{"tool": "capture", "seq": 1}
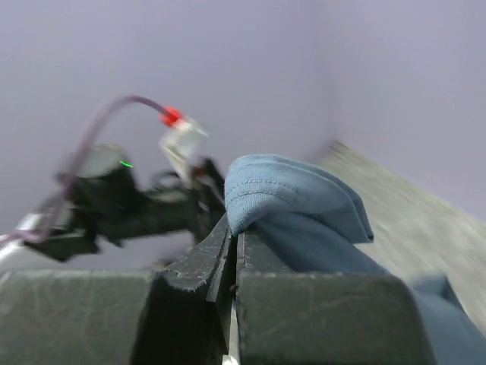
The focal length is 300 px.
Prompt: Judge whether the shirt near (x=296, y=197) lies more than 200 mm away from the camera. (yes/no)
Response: no

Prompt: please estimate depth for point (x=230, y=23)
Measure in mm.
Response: about 681 mm

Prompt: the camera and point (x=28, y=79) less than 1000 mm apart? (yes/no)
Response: yes

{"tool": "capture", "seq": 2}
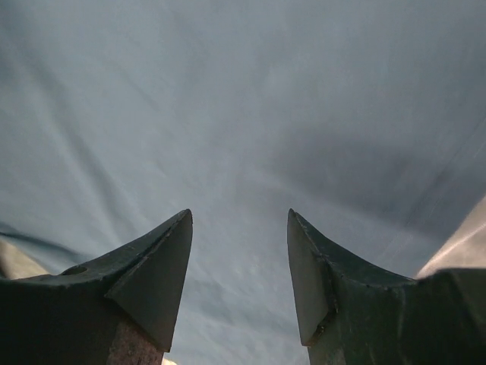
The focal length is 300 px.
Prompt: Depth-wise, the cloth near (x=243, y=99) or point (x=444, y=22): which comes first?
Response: point (x=444, y=22)

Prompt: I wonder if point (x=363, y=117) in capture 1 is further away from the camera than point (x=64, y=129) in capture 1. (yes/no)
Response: yes

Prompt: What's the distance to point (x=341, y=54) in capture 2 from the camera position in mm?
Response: about 150 mm

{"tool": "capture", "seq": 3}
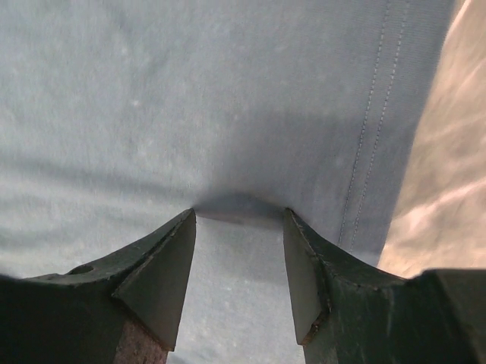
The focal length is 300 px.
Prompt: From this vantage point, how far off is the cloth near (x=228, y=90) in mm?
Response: about 127 mm

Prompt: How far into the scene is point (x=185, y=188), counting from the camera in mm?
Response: about 152 mm

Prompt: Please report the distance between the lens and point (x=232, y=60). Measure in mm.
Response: about 122 mm

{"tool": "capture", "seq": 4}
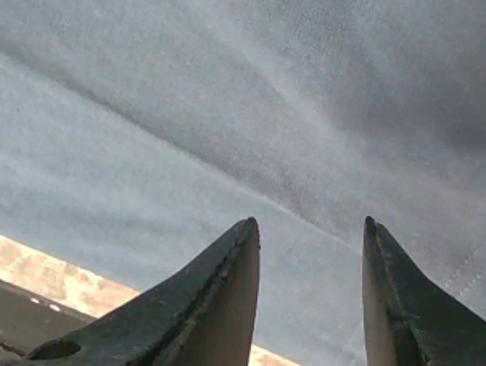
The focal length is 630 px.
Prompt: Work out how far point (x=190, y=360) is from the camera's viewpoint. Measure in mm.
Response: about 88 mm

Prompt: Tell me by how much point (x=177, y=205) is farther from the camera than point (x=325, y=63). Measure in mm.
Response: about 73 mm

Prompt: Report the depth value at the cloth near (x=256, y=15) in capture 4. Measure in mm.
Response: about 170 mm

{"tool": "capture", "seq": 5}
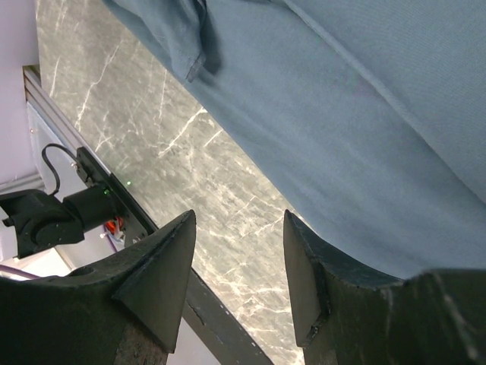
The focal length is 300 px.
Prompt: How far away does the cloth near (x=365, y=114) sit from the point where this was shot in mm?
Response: about 200 mm

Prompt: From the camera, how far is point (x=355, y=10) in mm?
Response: about 181 mm

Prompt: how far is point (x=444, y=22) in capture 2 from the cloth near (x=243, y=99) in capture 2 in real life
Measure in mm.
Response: about 104 mm

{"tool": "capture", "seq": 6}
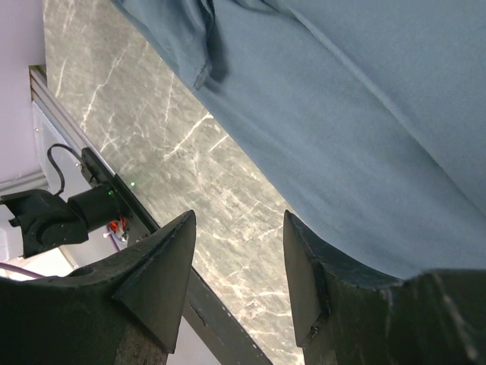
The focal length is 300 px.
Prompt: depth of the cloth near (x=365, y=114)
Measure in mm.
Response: about 203 mm

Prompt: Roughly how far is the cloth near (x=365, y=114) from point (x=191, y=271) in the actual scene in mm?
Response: about 333 mm

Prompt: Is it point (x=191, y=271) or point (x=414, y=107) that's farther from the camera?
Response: point (x=191, y=271)

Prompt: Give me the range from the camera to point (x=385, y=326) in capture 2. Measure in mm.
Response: about 48 mm

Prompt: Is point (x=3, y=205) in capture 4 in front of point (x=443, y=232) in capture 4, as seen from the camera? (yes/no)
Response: no

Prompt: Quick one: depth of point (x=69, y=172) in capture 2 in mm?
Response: about 260 mm

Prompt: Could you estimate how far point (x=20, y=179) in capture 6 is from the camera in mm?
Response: about 708 mm

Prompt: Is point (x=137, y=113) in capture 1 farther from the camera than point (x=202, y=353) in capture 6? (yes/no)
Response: yes

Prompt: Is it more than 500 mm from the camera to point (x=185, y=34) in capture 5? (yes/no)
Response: no

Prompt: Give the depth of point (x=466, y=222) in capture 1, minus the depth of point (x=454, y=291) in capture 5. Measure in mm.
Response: 664 mm

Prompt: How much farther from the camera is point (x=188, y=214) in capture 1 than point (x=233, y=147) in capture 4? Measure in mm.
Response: 137 mm

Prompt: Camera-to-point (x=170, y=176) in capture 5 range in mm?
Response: about 372 mm

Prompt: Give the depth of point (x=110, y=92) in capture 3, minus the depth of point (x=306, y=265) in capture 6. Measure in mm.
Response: 51 mm

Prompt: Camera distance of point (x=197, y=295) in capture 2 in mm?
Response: about 257 mm

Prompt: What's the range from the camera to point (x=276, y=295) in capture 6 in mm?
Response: about 332 mm

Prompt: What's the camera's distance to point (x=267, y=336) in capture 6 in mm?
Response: about 373 mm

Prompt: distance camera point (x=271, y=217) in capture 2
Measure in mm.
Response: about 201 mm

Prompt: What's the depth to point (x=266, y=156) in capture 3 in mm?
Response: about 137 mm

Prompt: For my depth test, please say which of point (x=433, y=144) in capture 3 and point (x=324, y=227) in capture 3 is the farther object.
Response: point (x=324, y=227) in capture 3

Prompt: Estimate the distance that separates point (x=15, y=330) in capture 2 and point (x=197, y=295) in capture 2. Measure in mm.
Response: about 228 mm

